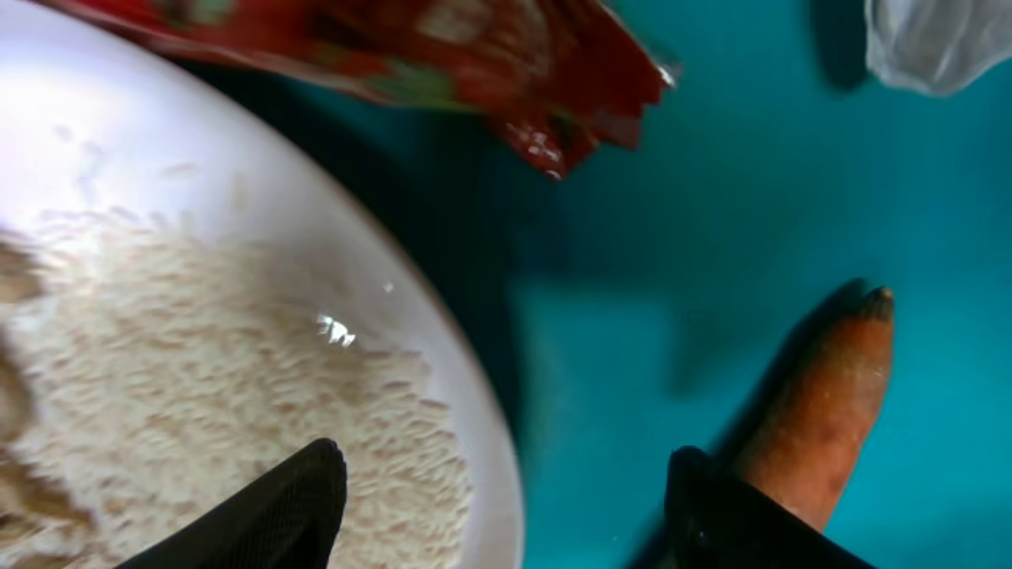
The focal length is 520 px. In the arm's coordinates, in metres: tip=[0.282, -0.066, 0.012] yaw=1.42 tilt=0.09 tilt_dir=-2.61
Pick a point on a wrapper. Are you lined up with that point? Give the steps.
Wrapper: pixel (416, 38)
Where the gripper would land: (506, 423)
Gap right in the image: about -0.008 m
Gap up in the image: about 0.071 m
Image right, in the arm's axes = (cos(yaw), sin(yaw)) = (cos(1.42), sin(1.42)) = (0.150, 0.989)
Image up, in the arm's axes = (-sin(yaw), cos(yaw)) = (-0.989, 0.150)
Move = gap right * image right + gap up * image up = -0.008 * (0.150, 0.989) + 0.071 * (-0.989, 0.150) = (-0.071, 0.003) m
Goal = tip + move = (0.282, -0.066) + (-0.071, 0.003) = (0.211, -0.063) m
Length of the move = sqrt((-0.071)^2 + 0.003^2) = 0.071 m
Lined up (within 0.02 m)? 0.071 >= 0.02, so no
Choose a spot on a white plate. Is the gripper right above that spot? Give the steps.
White plate: pixel (124, 139)
Where the gripper would land: (506, 423)
Gap right in the image: about -0.067 m
Gap up in the image: about 0.057 m
Image right, in the arm's axes = (cos(yaw), sin(yaw)) = (cos(1.42), sin(1.42)) = (0.150, 0.989)
Image up, in the arm's axes = (-sin(yaw), cos(yaw)) = (-0.989, 0.150)
Move = gap right * image right + gap up * image up = -0.067 * (0.150, 0.989) + 0.057 * (-0.989, 0.150) = (-0.066, -0.058) m
Goal = tip + move = (0.282, -0.066) + (-0.066, -0.058) = (0.216, -0.124) m
Length of the move = sqrt((-0.066)^2 + (-0.058)^2) = 0.088 m
Lined up (within 0.02 m)? 0.088 >= 0.02, so no
